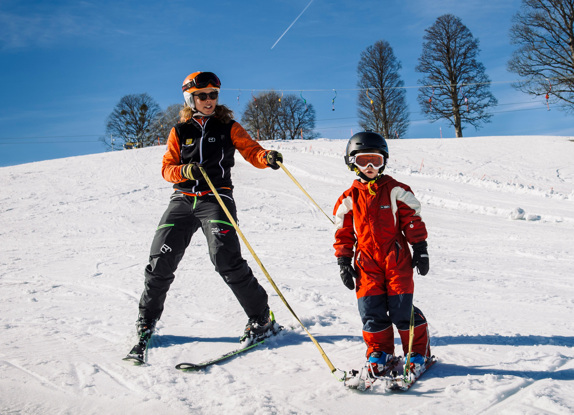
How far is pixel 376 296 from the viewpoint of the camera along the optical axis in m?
2.38

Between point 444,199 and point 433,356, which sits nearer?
point 433,356

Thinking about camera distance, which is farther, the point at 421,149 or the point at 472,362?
the point at 421,149

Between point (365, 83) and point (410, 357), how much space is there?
3375 centimetres

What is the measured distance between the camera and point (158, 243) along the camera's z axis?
2.89 m

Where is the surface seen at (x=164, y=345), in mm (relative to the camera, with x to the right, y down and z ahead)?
(-925, 1046, 2873)

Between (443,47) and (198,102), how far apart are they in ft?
103

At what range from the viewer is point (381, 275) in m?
2.41

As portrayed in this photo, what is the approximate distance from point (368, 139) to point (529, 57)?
80.6 feet

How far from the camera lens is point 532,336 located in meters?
2.75

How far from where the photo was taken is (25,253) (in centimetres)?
697

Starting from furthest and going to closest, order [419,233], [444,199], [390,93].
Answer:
[390,93], [444,199], [419,233]

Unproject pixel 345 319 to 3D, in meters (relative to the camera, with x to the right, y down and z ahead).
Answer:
(0.50, 0.97, 3.27)

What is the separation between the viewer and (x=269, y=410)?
75.5 inches

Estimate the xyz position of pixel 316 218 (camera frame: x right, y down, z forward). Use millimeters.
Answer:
(731, 267, 9383)

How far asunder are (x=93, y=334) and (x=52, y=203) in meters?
10.2

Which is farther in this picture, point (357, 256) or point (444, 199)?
point (444, 199)

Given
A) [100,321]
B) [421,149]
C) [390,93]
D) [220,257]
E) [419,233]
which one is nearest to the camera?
[419,233]

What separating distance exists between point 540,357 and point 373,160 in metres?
1.63

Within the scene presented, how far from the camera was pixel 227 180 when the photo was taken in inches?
124

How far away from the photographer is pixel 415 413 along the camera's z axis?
1.86 meters

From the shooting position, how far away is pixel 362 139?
2.62 meters

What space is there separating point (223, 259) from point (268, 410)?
1.16m
